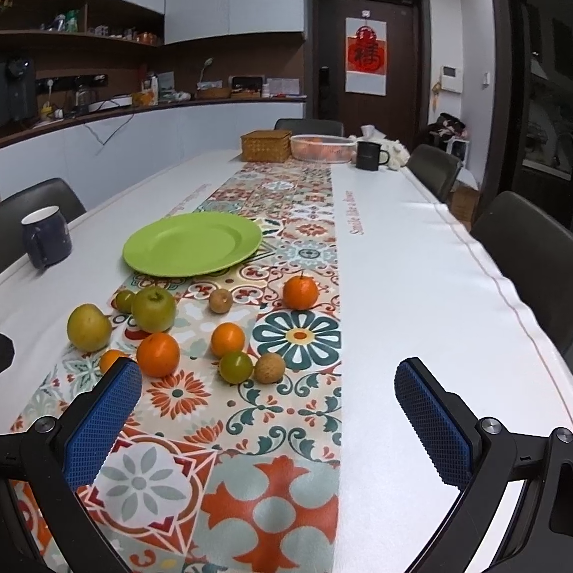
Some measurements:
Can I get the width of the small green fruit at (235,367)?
Close to 1.2 inches.

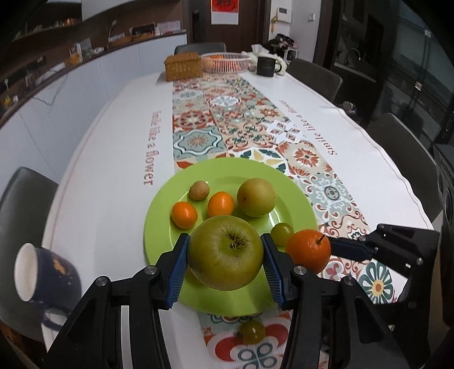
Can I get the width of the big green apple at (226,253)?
Close to 1.7 inches.

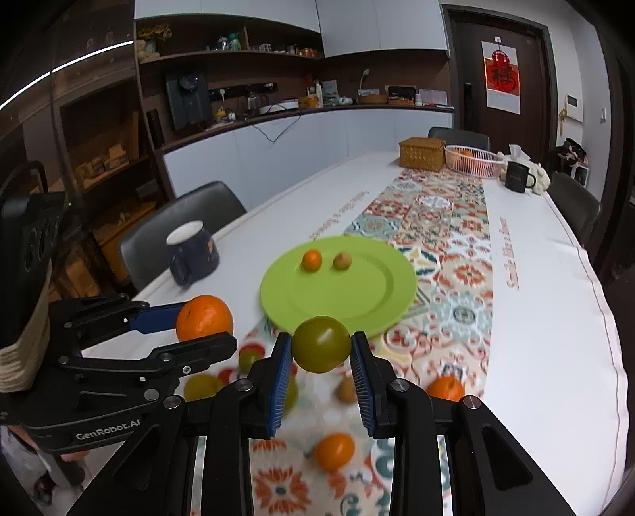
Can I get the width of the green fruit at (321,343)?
Close to 1.1 inches.

